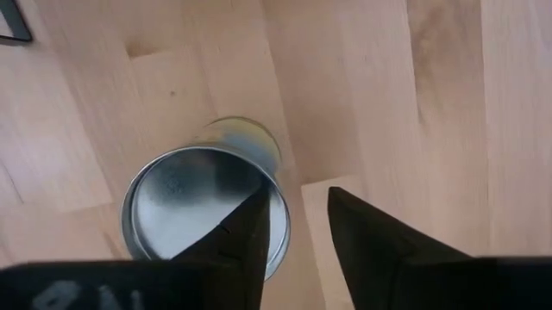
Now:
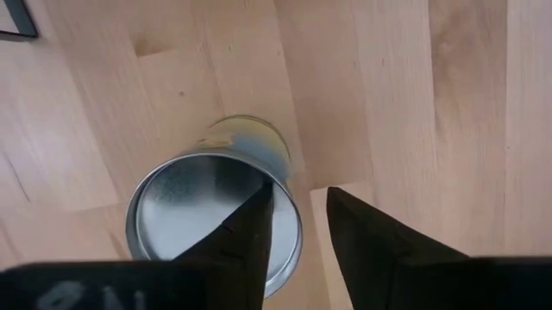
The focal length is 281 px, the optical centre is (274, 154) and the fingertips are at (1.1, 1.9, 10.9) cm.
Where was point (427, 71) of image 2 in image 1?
[408, 67]
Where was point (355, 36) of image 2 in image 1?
[339, 35]
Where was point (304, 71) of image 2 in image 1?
[291, 69]
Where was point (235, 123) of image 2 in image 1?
[228, 123]
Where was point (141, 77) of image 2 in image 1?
[134, 78]
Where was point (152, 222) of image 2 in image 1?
[148, 220]
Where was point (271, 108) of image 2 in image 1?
[260, 106]
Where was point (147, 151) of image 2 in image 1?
[141, 151]
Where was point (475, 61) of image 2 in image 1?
[454, 56]
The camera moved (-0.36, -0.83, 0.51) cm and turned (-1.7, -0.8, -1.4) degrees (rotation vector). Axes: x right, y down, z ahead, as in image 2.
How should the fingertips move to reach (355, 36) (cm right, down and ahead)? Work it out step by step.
In image 1: (339, 35)
Lens distortion: small
With the camera's turn undone = (339, 35) rotated by (1.7, 0.8, 1.4) degrees = (347, 26)
Disparity in y = 26 − 36 = -10 px
Pixels from centre = 26 − 154 = -128 px
Depth = (focal length × move down − pixels from centre × move ahead) ÷ disparity = (281 × (-0.83) − (-128) × 0.51) ÷ (-10) = (-233.23 − (-65.28)) ÷ (-10) = -167.95 ÷ (-10) = 16.8 cm
Right of the camera = (x − centre x) × depth ÷ focal length = (355 − 274) × 16.8 ÷ 281 = 4.8 cm
Down from the camera = (y − centre y) × depth ÷ focal length = (36 − 154) × 16.8 ÷ 281 = -7.1 cm
From the fingertips = (right, down, depth) − fingertips = (4.8, -7.1, 16.8) − (1.1, 1.9, 10.9) = (3.7, -9.0, 5.9) cm
Is that point where the fingertips would close? no
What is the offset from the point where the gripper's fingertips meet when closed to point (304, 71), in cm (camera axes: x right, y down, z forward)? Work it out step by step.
In image 1: (291, 69)
Lens distortion: small
With the camera's turn undone = (291, 69) rotated by (1.7, 0.8, 1.4) degrees = (297, 60)
Disparity in y = 60 − 71 = -11 px
Pixels from centre = 60 − 154 = -94 px
Depth = (focal length × move down − pixels from centre × move ahead) ÷ disparity = (281 × (-0.83) − (-94) × 0.51) ÷ (-11) = (-233.23 − (-47.94)) ÷ (-11) = -185.29 ÷ (-11) = 16.8 cm
Right of the camera = (x − centre x) × depth ÷ focal length = (304 − 274) × 16.8 ÷ 281 = 1.8 cm
Down from the camera = (y − centre y) × depth ÷ focal length = (71 − 154) × 16.8 ÷ 281 = -5.0 cm
From the fingertips = (right, down, depth) − fingertips = (1.8, -5.0, 16.8) − (1.1, 1.9, 10.9) = (0.7, -6.9, 5.9) cm
Is that point where the fingertips would close? no
